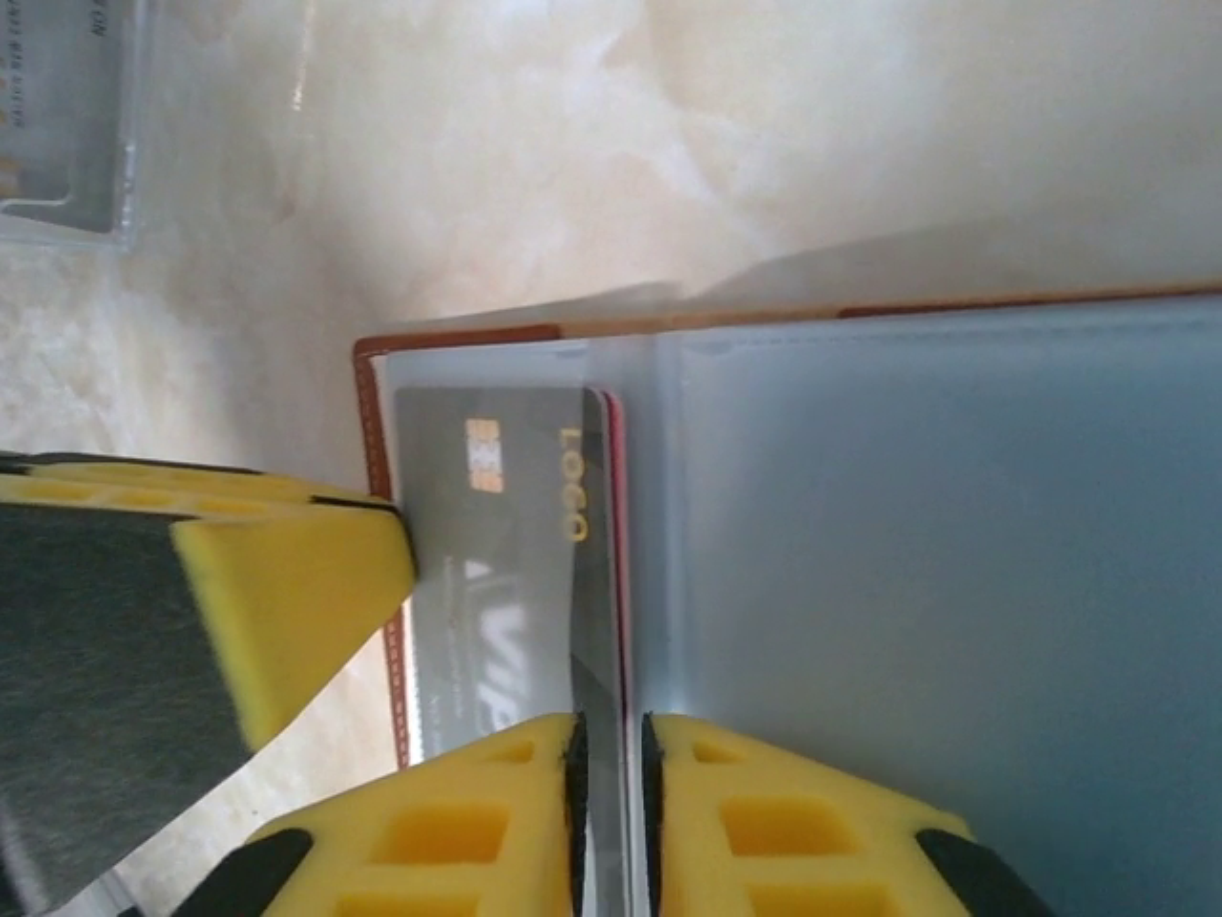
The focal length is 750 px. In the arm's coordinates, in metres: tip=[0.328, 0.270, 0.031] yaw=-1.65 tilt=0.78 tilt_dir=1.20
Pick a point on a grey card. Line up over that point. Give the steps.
Grey card: at (506, 574)
Going straight down, the gripper lands at: (621, 747)
Offset right in the picture ≈ -0.025 m
Offset up in the picture ≈ 0.015 m
Picture right, in the arm's axes = (cos(yaw), sin(yaw)) = (cos(-1.65), sin(-1.65)) = (-0.079, -0.997)
Picture up, in the arm's axes = (-sin(yaw), cos(yaw)) = (0.997, -0.079)
Move = offset right × picture right + offset up × picture up = -0.025 × (-0.079, -0.997) + 0.015 × (0.997, -0.079) = (0.017, 0.024) m
Target = tip + move = (0.328, 0.270) + (0.017, 0.024) = (0.345, 0.294) m
Length of the move = √(0.017² + 0.024²) = 0.029 m
Lined up before the move (within 0.02 m)? 0.029 ≥ 0.02, so no
